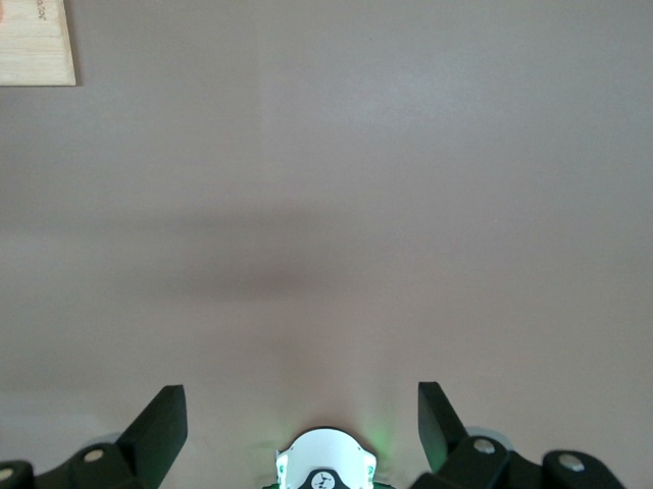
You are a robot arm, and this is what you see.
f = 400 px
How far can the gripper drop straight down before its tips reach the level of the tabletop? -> 0.484 meters
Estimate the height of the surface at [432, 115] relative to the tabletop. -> 0.000 meters
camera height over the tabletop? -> 0.628 meters
